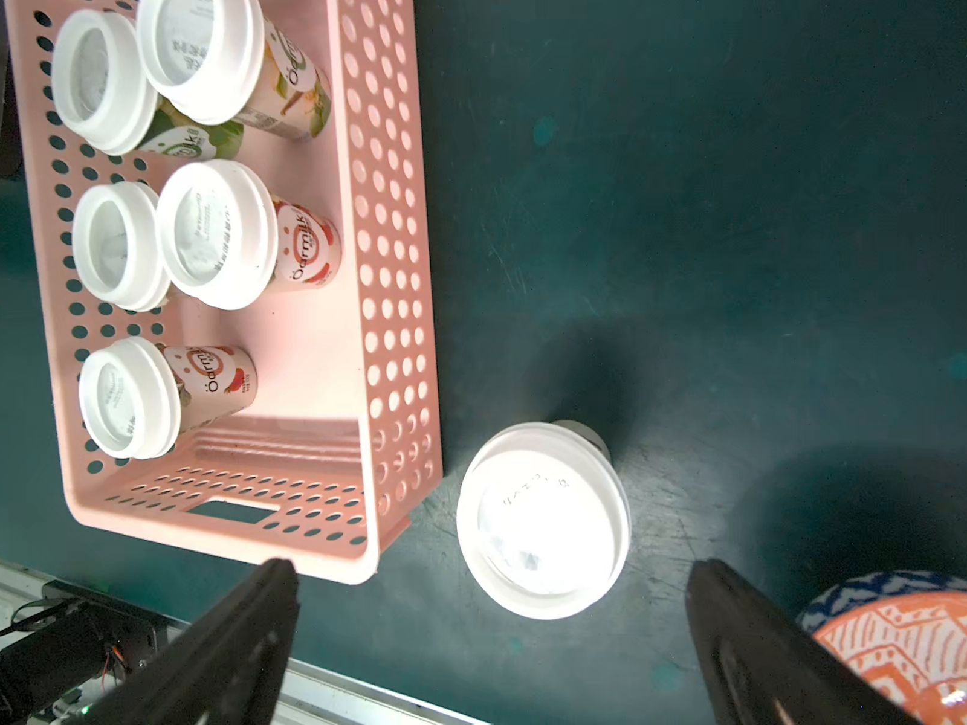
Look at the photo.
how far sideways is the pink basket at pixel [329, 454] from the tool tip About 4.4 inches to the left.
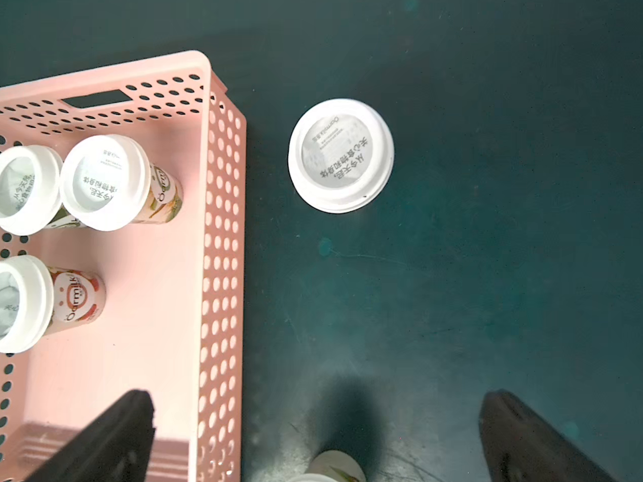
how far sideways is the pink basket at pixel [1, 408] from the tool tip About 11.8 inches to the left.
